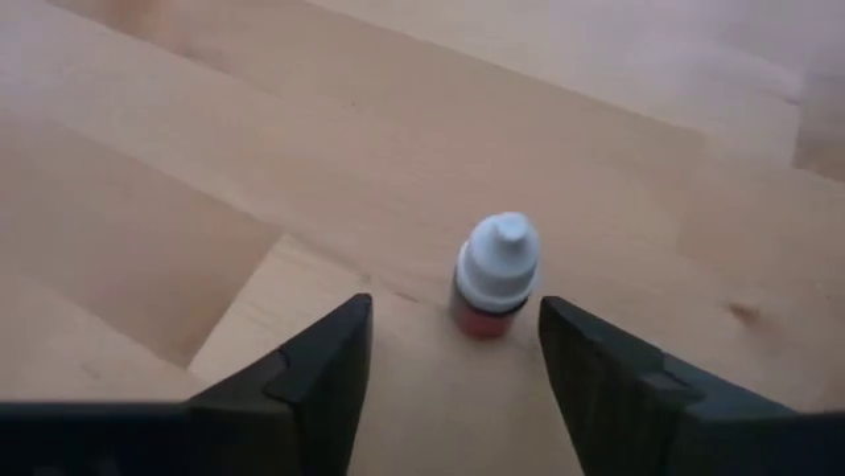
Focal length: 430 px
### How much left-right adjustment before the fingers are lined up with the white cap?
0.005 m to the right

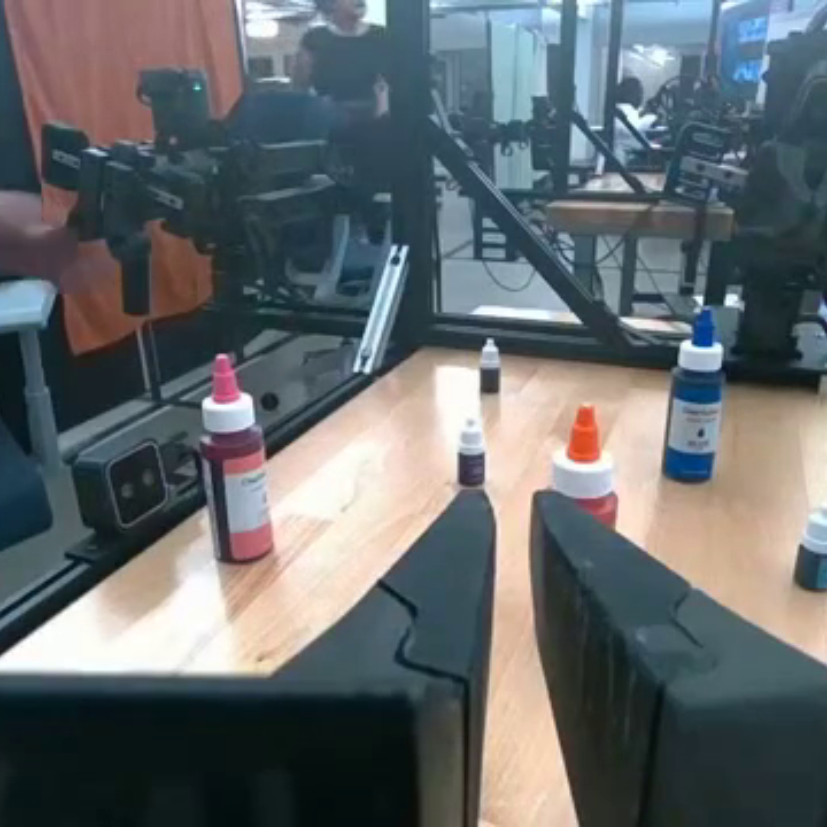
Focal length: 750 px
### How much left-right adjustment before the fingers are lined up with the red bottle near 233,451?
0.126 m to the left

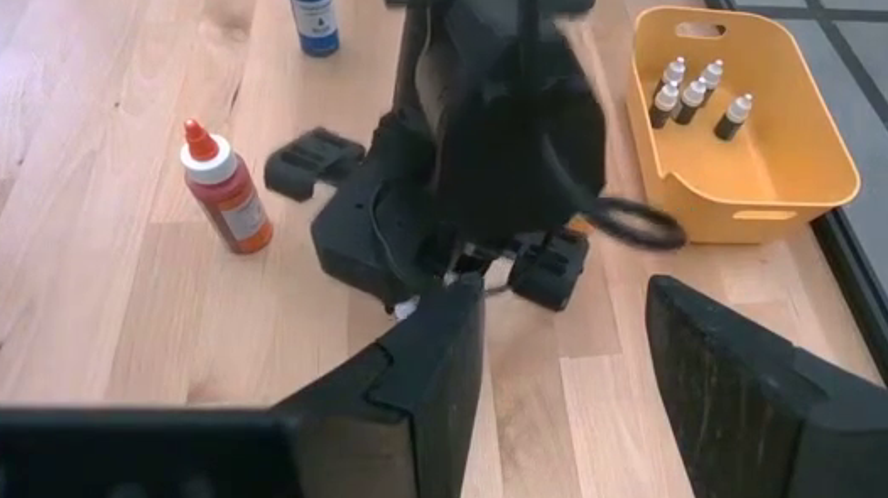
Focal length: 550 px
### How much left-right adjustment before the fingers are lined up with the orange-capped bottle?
0.183 m to the left

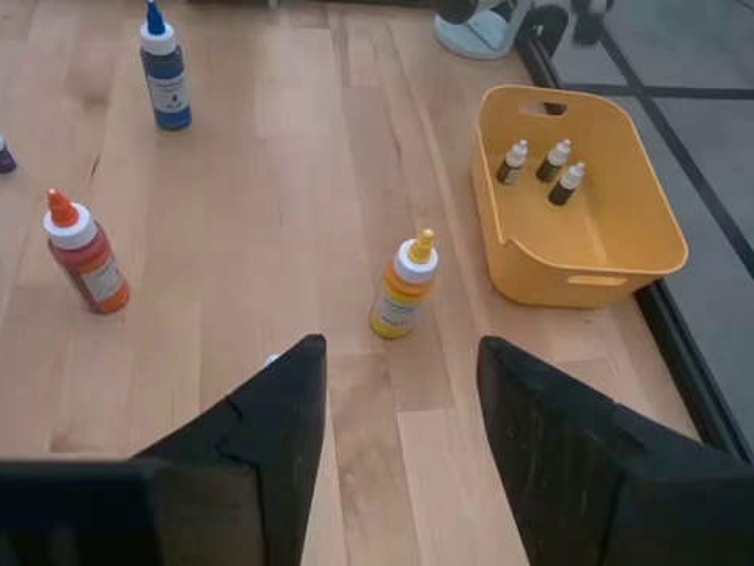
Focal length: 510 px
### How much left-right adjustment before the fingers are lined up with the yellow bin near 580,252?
0.201 m to the right

